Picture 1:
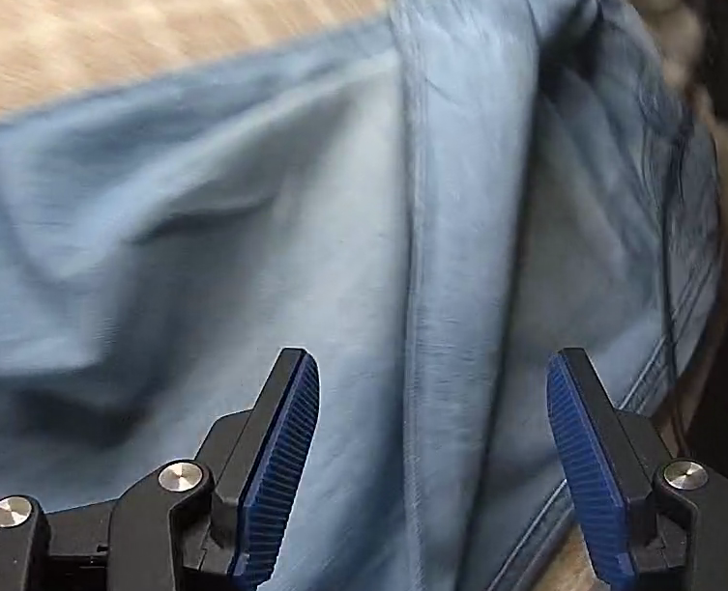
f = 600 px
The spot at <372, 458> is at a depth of 159 millimeters.
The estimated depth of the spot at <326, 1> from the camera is 294 millimeters.
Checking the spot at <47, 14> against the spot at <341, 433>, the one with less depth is the spot at <341, 433>.
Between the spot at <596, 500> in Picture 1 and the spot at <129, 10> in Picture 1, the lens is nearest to the spot at <596, 500> in Picture 1.
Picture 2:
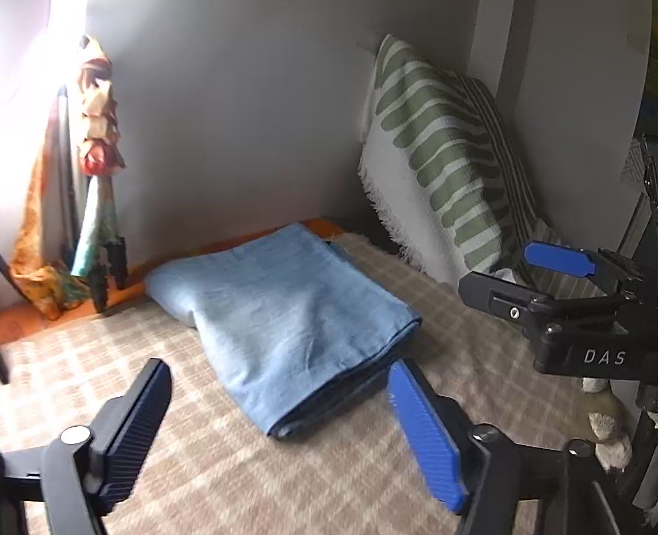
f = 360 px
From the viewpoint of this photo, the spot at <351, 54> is 544 millimeters away.
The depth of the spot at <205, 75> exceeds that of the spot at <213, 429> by 104 millimeters.
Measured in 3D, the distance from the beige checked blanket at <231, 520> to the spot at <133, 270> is 348 millimeters.
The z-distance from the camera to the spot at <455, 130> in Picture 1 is 213 millimeters.
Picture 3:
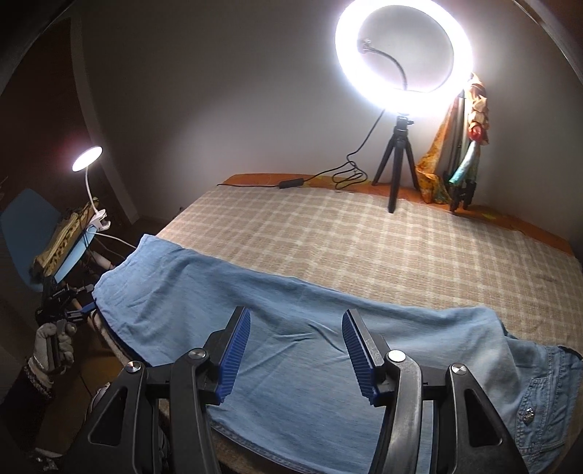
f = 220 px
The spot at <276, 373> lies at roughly 227 millimeters from the camera.
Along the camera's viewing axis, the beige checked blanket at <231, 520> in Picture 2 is 213 millimeters out.
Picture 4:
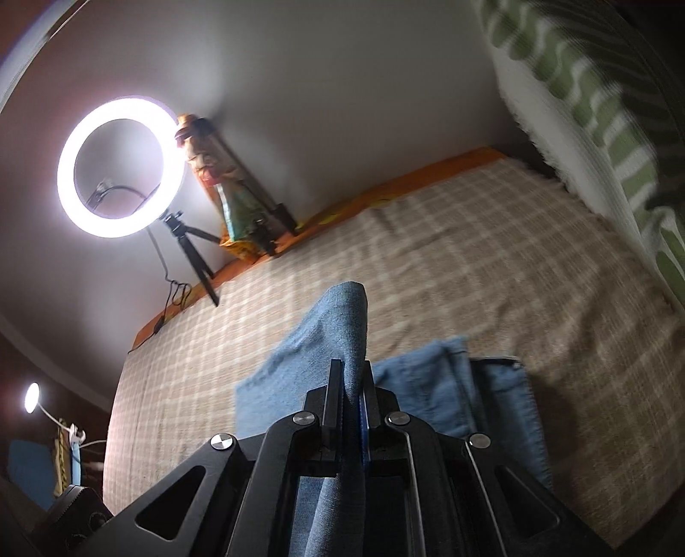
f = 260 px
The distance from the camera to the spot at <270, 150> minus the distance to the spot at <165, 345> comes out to -97 millimeters.
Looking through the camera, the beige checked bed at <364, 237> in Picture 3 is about 396 millimeters away.
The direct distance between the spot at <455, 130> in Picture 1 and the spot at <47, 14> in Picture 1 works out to 186 millimeters.
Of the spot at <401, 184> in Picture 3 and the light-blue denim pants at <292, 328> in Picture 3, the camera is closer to the light-blue denim pants at <292, 328> in Picture 3.
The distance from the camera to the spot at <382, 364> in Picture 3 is 69 millimeters.
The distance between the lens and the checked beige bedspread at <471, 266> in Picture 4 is 282 millimeters.
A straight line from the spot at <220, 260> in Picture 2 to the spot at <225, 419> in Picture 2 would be 203 millimeters long.
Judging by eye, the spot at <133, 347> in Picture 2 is 329 millimeters from the camera.
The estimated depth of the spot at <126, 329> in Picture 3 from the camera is 293 millimeters.
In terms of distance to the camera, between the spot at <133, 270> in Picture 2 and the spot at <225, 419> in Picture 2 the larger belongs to the spot at <133, 270> in Picture 2.
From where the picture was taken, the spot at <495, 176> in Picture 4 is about 355 millimeters away.
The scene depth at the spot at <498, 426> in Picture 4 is 146 millimeters.
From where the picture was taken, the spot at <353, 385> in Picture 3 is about 199 millimeters away.
